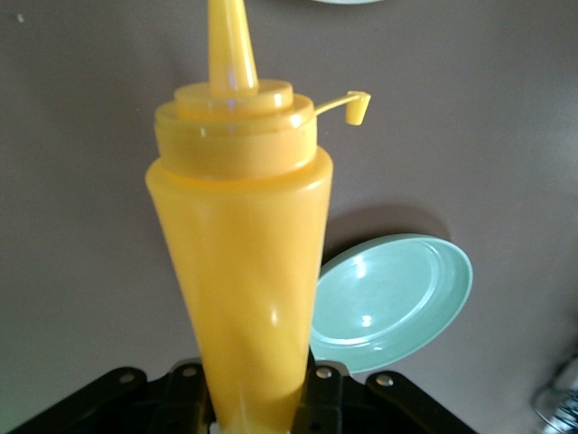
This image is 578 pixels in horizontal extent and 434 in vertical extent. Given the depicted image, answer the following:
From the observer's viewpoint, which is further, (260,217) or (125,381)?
(125,381)

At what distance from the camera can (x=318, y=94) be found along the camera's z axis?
232 millimetres

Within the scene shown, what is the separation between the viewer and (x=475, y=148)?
29.2 centimetres

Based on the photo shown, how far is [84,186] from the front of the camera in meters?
0.228

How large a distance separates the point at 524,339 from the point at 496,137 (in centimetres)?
40.1

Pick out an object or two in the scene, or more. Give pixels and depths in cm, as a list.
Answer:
- bottle (239,272): 7.6 cm

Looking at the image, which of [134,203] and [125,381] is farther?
[134,203]

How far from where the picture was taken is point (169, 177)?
75 mm

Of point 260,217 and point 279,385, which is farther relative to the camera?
point 279,385

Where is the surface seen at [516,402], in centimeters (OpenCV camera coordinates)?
(45.8, 37.5, 70.6)

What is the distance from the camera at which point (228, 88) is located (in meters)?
0.072

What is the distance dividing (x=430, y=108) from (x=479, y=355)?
0.434 m

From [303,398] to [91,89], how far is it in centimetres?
19.7

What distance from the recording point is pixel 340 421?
0.088 m

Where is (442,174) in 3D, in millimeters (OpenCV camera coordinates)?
(129, -38, 299)

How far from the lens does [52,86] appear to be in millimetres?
191

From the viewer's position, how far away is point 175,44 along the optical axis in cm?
19.5

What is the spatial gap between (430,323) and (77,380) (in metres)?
0.372
